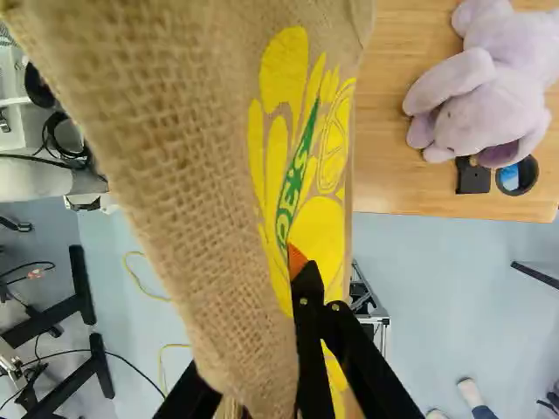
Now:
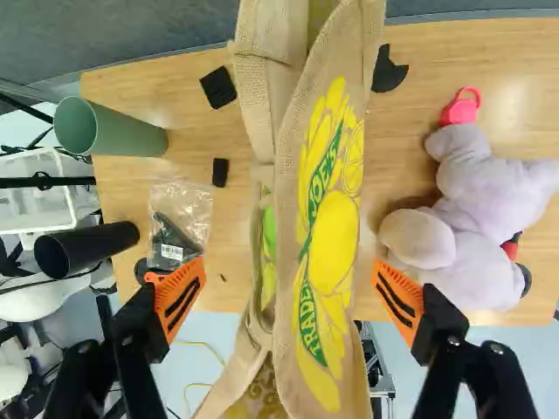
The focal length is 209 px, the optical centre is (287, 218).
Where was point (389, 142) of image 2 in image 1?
[417, 15]
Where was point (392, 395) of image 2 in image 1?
[386, 322]
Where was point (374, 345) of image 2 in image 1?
[365, 286]
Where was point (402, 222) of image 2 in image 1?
[434, 70]
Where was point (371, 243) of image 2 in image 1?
[391, 126]
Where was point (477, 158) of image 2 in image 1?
[503, 14]
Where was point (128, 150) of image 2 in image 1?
out of view
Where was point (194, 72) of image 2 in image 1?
out of view
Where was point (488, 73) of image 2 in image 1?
out of view
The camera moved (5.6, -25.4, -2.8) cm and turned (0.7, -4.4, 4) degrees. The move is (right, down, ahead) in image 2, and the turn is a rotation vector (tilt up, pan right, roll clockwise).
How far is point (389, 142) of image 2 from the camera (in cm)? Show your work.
Same point in image 1: (417, 15)
Lens distortion: too large to triangulate
Depth by eye ≈ 39.5 cm
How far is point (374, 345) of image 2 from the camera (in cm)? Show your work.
Same point in image 1: (365, 286)
Lens distortion: small
Without the rotation = (365, 286) rotated by (-0.7, 4.4, -4) degrees = (389, 285)
Shift in y = 285 - 345 = -60 px
Pixels from centre = 285 - 218 = 67 px
Depth = (focal length × move down - pixels from centre × move ahead) / shift = (209 × (-25.4) - 67 × (-2.8)) / (-60) = (-5308.6 - (-187.6)) / (-60) = -5121 / (-60) = 85.3 cm
